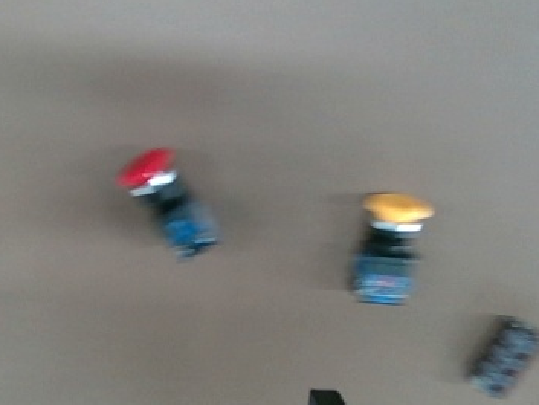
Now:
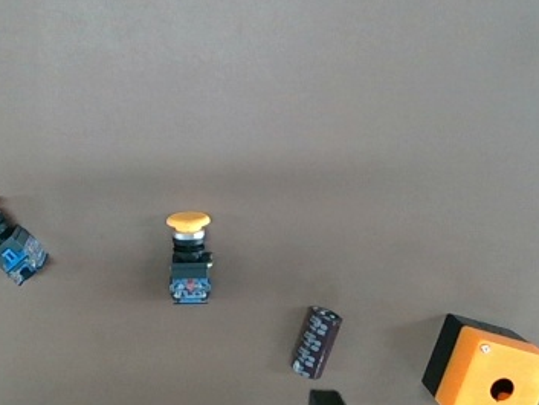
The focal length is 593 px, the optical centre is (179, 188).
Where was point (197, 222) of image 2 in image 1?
[411, 212]
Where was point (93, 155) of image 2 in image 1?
[289, 112]
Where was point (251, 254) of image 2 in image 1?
[449, 250]
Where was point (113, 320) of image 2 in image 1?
[273, 306]
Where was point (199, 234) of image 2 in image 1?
[409, 226]
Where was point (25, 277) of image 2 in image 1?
[190, 252]
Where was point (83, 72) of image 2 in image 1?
[296, 6]
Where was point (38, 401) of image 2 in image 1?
[169, 384]
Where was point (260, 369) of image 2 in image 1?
[427, 375]
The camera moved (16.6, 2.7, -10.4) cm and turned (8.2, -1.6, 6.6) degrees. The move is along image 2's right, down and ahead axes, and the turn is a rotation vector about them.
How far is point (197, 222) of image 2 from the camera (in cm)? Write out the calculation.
In image 1: (411, 212)
Lens distortion: small
Corrected for the turn = (411, 212) rotated by (-8.2, 1.6, -6.6) degrees = (440, 270)
Shift in x = 440 - 197 = 243 px
Pixels from centre = 440 - 179 = 261 px
Depth = (focal length × move right - pixels from centre × move ahead) / shift = (593 × 16.6 - 261 × (-10.4)) / 243 = (9843.8 - (-2714.4)) / 243 = 12558.2 / 243 = 51.7 cm
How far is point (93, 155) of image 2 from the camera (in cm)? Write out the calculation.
In image 1: (289, 112)
Lens distortion: small
Corrected for the turn = (289, 112) rotated by (-8.2, 1.6, -6.6) degrees = (301, 184)
Shift in x = 301 - 93 = 208 px
Pixels from centre = 301 - 179 = 122 px
Depth = (focal length × move right - pixels from centre × move ahead) / shift = (593 × 16.6 - 122 × (-10.4)) / 208 = (9843.8 - (-1268.8)) / 208 = 11112.6 / 208 = 53.4 cm
